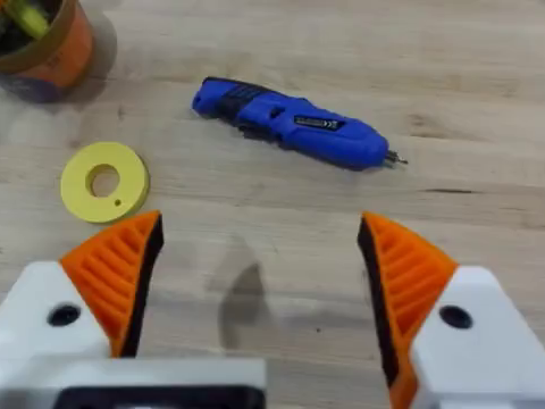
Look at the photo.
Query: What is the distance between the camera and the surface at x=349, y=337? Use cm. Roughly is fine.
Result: 40 centimetres
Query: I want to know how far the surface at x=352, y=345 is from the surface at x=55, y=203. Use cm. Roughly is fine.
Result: 34 centimetres
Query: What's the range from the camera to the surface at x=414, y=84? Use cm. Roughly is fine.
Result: 47 centimetres
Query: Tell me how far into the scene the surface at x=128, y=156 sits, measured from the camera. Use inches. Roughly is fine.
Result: 17 inches
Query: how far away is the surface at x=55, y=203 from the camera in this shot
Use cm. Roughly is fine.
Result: 43 centimetres
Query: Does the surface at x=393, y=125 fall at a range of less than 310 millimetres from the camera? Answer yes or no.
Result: no
